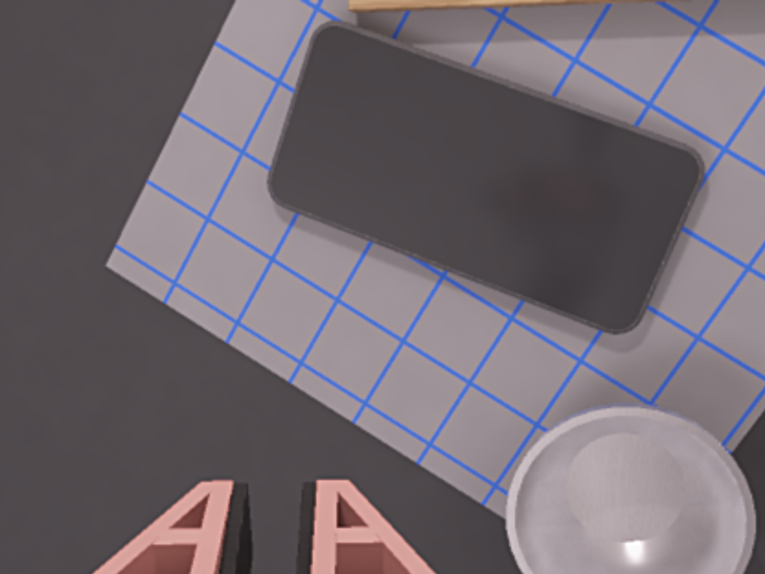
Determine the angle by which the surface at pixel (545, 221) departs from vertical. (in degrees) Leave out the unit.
90

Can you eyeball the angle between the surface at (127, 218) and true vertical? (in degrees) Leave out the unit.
85

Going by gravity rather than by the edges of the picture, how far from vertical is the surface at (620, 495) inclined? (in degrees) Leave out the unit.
90

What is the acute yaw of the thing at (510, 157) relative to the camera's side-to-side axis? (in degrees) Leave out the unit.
20

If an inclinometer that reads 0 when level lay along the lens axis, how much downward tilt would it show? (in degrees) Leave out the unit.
75

